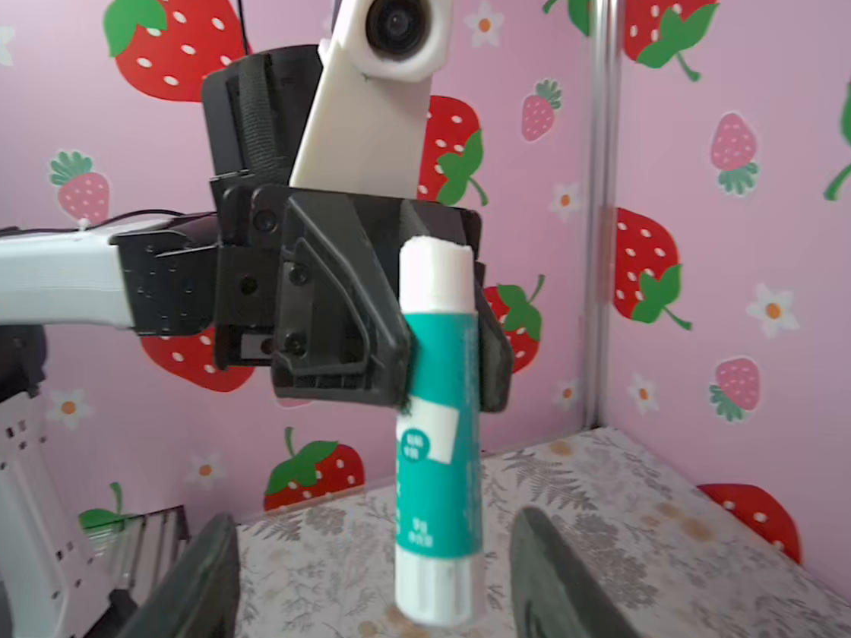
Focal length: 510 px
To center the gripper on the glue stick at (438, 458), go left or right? right
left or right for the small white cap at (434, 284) right
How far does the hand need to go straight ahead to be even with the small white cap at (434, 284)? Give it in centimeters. 5.9 cm
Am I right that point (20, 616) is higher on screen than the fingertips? no
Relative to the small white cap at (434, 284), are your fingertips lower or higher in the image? lower
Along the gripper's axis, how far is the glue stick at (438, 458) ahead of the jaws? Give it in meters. 0.031 m
